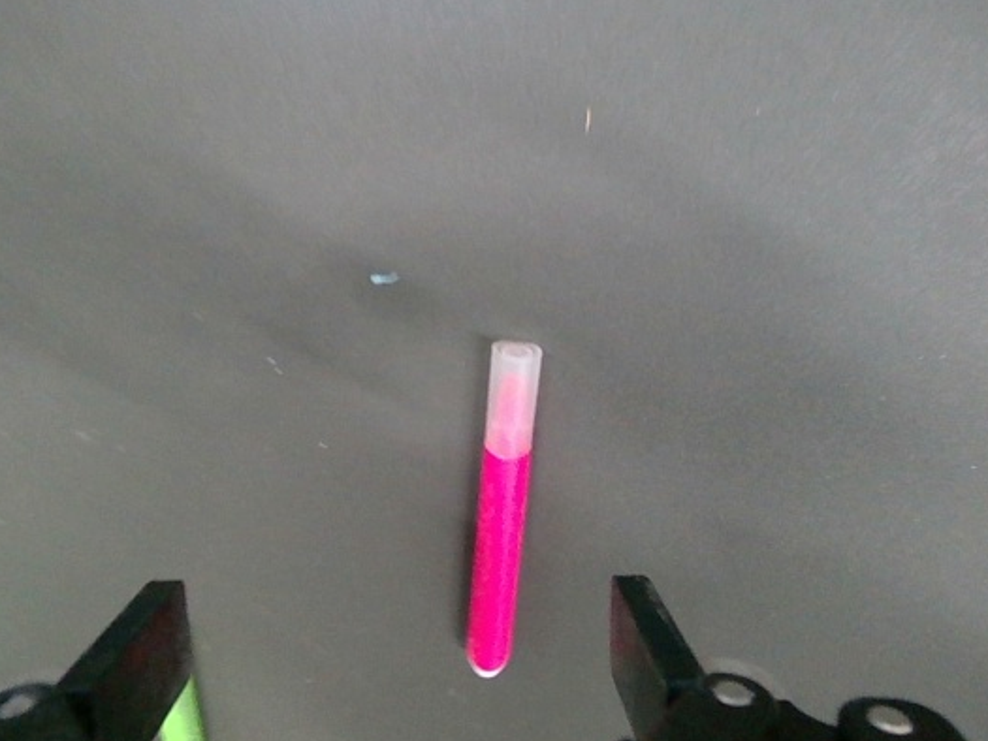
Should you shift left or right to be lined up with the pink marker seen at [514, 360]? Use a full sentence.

To line up with the pink marker seen at [514, 360], the gripper must shift right.

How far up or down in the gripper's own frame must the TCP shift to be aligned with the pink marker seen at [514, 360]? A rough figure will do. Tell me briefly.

Move 2 in up.

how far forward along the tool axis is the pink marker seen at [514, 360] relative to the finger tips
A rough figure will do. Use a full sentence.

Measured along the approach axis, the fingertips are short of the pink marker seen at [514, 360] by 3 in.

